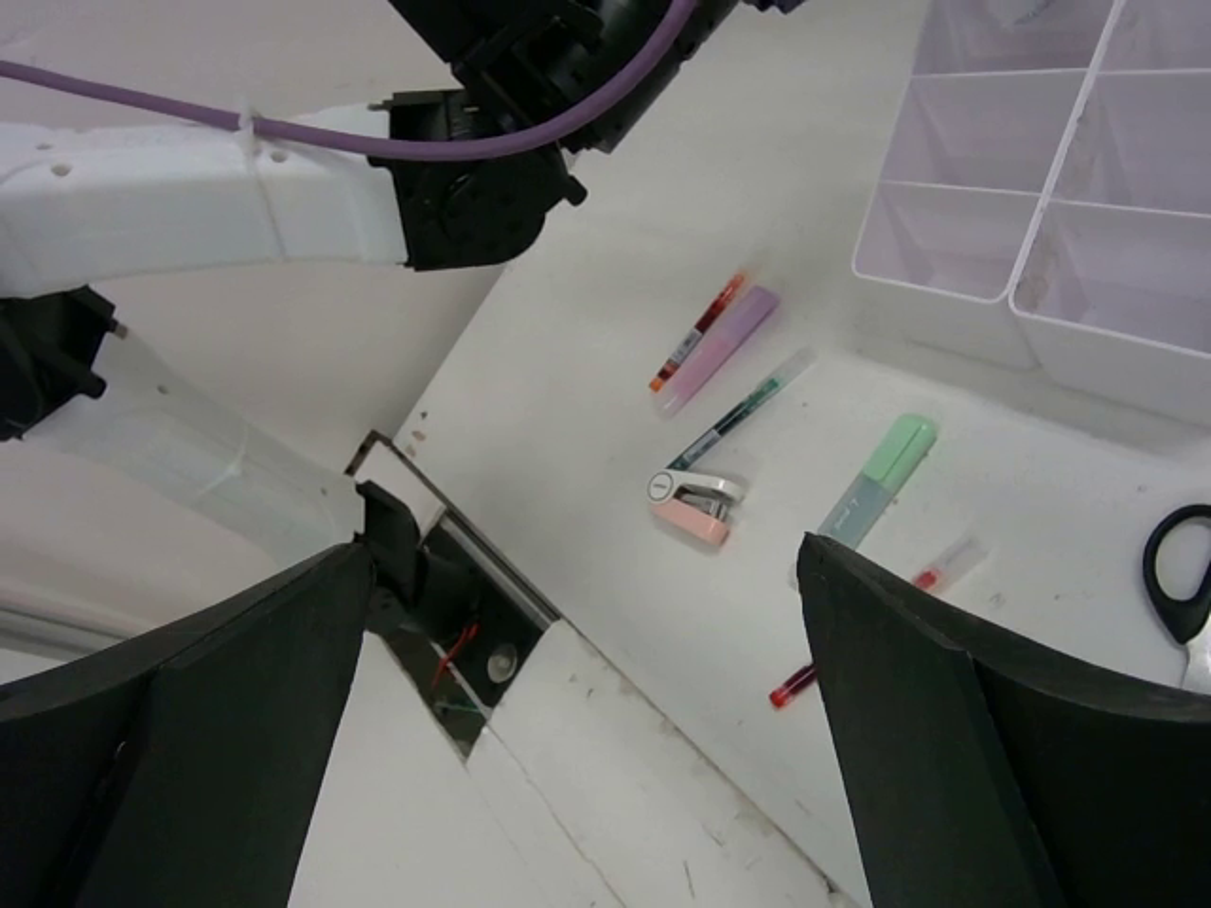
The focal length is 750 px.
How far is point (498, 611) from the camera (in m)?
0.598
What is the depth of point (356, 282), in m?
0.791
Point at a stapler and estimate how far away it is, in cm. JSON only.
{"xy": [695, 502], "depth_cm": 49.6}
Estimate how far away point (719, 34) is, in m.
0.753
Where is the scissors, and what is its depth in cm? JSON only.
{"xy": [1183, 615], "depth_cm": 31.4}
